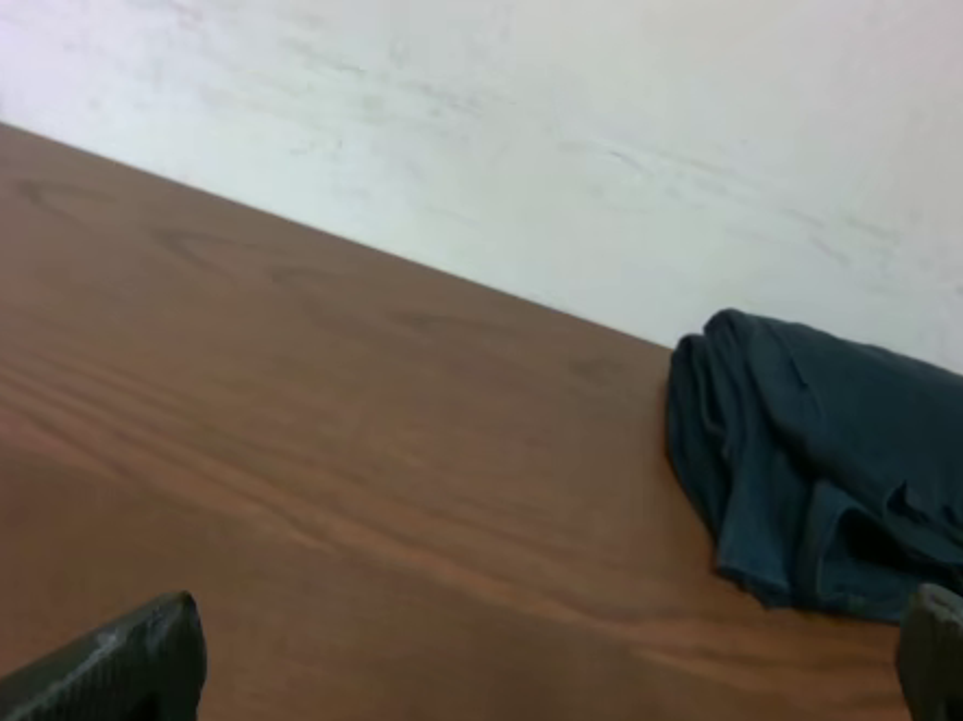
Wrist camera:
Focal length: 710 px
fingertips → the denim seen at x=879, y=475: 36.6 cm
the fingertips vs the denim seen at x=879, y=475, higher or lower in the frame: lower
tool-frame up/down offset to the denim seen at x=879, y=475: down: 14.3 cm
